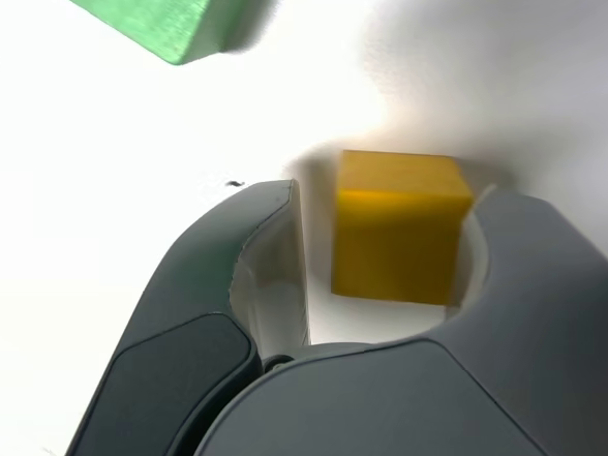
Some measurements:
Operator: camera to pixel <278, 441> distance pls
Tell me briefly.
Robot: Pixel <278, 441> is at a depth of 5.3 centimeters.
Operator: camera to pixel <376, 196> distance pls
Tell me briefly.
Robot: Pixel <376, 196> is at a depth of 11.1 centimeters.
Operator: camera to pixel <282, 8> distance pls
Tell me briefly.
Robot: Pixel <282, 8> is at a depth of 13.5 centimeters.
